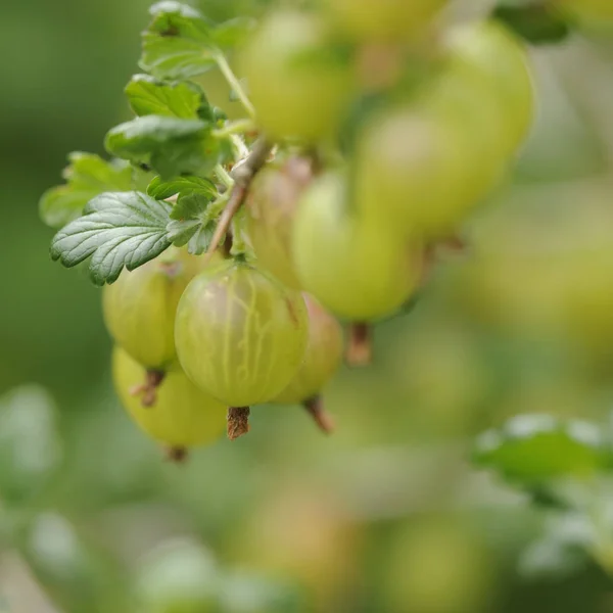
Report the point-to-point distance between the unripe gooseberry at pixel (240, 333) and the green leaf at pixel (543, 449). 9.7 cm
Measure the width of the unripe gooseberry at pixel (240, 333) from the image. 1.7 cm
Give the depth of the brown stem at pixel (240, 189) relative to the camera. 17.9 cm
At what distance from the camera does the dried calyx on fruit tip at pixel (359, 344) appear? 16.7 cm
Between the green leaf at pixel (543, 449) and the unripe gooseberry at pixel (240, 333), what's closest to the camera? the unripe gooseberry
